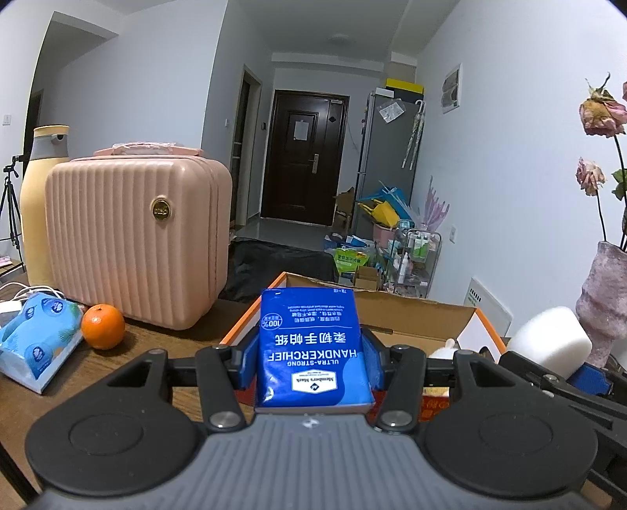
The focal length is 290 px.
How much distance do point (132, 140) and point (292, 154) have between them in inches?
103.46

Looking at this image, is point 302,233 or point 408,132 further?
point 302,233

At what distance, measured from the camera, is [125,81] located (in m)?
2.141

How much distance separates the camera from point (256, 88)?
11.462 ft

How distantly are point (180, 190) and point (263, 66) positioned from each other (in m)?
4.159

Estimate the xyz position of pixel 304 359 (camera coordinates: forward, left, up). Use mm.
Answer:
(128, 3, -44)

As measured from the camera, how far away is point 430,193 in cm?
219.3

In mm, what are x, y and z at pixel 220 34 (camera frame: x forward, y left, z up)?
(2013, 847, 2108)

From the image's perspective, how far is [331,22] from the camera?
2.556 m

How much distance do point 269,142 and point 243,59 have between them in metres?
1.766

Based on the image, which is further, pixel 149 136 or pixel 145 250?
pixel 149 136

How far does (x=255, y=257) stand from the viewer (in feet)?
3.983

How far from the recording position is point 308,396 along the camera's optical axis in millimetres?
116

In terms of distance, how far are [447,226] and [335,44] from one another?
314.5cm

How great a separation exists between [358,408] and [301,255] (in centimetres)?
107.3

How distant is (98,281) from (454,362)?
451mm

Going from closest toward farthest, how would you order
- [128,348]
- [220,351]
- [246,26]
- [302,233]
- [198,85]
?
[220,351] < [128,348] < [198,85] < [246,26] < [302,233]

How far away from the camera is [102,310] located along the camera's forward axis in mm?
307

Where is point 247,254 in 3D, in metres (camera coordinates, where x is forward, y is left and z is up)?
(1.220, 0.271, 0.034)

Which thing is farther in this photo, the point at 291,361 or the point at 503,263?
the point at 503,263

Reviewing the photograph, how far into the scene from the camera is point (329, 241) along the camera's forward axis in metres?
3.236

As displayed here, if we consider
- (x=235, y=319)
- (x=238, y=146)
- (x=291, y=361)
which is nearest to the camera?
(x=291, y=361)

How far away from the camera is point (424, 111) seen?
245.7cm
